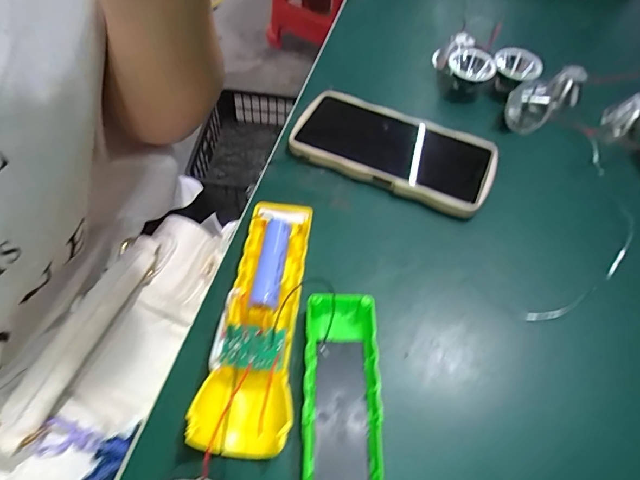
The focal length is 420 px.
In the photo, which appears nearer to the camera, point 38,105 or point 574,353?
point 38,105

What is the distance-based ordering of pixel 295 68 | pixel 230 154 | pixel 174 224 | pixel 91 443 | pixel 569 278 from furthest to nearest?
pixel 295 68 → pixel 230 154 → pixel 569 278 → pixel 174 224 → pixel 91 443

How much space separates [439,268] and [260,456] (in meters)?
0.472

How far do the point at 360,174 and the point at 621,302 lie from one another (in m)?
0.281

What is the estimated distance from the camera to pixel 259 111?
1.391 metres

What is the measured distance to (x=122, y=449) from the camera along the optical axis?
237 mm

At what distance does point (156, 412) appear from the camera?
24.3 cm

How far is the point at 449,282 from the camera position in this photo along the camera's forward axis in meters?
0.611

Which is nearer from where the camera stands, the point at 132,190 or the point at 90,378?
the point at 90,378

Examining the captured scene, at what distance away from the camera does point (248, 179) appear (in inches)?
52.69

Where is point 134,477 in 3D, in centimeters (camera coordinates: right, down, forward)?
(-10.1, 12.9, 22.6)

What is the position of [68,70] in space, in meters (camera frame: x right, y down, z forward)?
(-0.119, -0.080, 0.196)

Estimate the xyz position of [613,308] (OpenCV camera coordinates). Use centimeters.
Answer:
(28.0, 6.5, 39.7)

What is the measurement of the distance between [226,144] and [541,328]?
44.93 inches

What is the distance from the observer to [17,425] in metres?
0.203

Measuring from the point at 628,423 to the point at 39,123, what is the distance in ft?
1.869

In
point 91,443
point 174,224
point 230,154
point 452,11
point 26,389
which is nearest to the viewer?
point 26,389

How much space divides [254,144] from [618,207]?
1171mm

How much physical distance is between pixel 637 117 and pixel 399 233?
0.366 m

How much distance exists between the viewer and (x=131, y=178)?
12.06 inches

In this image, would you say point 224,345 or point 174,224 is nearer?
point 224,345

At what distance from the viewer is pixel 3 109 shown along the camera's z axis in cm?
17.4

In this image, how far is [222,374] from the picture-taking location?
0.239 meters
